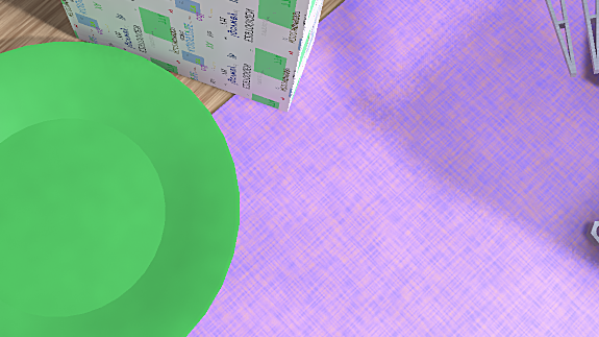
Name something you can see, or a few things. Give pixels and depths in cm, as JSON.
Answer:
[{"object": "plate", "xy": [55, 219], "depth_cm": 54.3}]

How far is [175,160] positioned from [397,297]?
178 mm

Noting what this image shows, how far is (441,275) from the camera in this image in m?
0.559

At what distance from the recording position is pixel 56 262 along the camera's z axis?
53.6 centimetres

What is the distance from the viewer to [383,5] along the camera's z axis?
0.613m

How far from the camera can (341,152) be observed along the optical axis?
0.578 meters

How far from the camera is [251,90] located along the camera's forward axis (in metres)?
0.565

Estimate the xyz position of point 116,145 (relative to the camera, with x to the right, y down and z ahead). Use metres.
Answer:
(-0.128, -0.016, 0.561)

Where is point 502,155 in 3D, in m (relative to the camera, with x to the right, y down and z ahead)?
(0.146, -0.009, 0.587)

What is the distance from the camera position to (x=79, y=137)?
22.07 inches

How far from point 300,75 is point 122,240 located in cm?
17.1

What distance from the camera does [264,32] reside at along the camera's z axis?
47.2 centimetres

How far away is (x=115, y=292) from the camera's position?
1.750 feet
